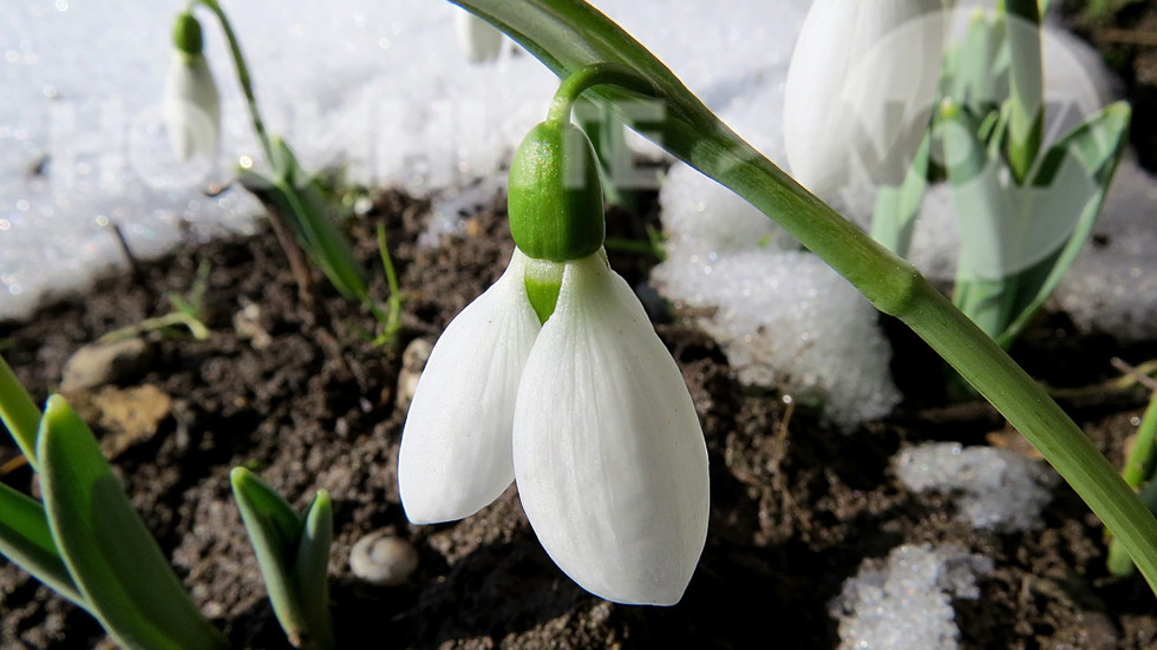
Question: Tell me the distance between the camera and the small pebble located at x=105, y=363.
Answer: Somewhere near 271 millimeters.

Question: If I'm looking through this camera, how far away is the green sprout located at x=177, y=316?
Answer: 285 millimeters or so.

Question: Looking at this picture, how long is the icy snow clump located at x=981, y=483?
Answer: I'd put the icy snow clump located at x=981, y=483 at 28 millimeters.

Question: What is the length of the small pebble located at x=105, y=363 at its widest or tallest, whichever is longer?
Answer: About 20 millimeters, I think.

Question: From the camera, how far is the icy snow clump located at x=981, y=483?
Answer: 225 millimeters from the camera.

